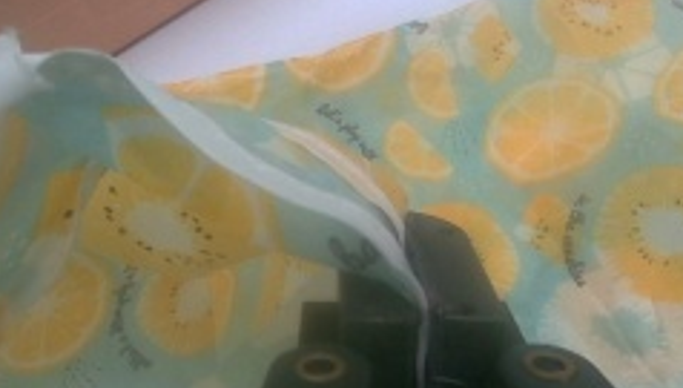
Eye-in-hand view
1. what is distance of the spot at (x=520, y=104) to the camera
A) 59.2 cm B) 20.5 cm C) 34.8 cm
B) 20.5 cm
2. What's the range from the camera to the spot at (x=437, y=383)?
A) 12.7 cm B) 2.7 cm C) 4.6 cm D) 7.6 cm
D) 7.6 cm
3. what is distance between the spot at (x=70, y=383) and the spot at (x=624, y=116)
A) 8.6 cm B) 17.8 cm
B) 17.8 cm
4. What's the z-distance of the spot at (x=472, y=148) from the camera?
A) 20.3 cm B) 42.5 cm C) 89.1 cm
A) 20.3 cm
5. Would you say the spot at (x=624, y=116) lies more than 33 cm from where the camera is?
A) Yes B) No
B) No
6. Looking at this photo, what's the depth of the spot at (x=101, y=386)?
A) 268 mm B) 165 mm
B) 165 mm
